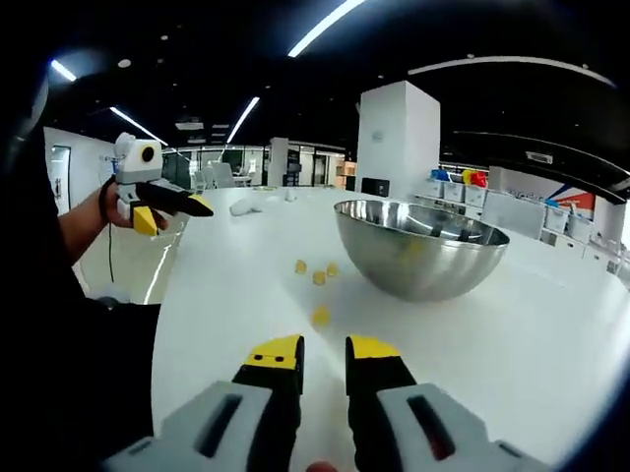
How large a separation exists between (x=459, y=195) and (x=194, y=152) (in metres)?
7.21

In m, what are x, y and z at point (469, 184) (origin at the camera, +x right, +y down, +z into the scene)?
(1.709, -0.627, 1.981)

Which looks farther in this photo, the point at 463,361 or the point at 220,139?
the point at 220,139

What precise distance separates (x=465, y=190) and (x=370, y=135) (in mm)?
1840

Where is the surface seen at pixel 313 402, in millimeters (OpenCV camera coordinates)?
(-7, 100, 95)

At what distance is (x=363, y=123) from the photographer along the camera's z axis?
3.23 meters

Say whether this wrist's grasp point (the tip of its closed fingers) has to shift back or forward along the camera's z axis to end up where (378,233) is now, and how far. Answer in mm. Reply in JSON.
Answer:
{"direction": "forward", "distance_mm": 23}

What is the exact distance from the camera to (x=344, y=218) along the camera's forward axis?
0.18 meters

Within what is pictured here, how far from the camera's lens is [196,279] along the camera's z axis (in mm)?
217

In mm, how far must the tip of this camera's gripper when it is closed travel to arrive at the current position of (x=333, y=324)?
50

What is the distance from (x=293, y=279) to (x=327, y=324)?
0.286 feet

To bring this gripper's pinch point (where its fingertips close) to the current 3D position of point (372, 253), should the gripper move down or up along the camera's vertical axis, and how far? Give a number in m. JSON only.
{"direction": "up", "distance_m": 0.042}

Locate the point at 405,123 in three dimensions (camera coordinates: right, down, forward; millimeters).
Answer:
(1169, -1665, 2551)

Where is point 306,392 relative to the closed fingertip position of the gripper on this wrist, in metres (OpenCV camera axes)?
(-0.023, 0.042, -0.026)

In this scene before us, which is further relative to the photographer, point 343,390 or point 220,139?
point 220,139

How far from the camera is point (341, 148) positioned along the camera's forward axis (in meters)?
5.89

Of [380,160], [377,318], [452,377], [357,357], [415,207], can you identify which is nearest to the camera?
[357,357]

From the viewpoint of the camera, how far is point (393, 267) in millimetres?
154

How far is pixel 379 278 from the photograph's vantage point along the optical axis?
17.7cm

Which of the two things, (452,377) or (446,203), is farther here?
(446,203)

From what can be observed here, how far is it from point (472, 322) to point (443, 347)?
6.1 cm

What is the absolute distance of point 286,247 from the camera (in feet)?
1.16

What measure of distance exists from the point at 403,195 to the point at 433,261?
2961 mm

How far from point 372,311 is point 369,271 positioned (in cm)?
4.4

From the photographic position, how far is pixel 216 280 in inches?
8.79

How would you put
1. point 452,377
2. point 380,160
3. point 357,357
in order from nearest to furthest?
point 357,357 < point 452,377 < point 380,160

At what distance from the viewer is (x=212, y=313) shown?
16.5 centimetres
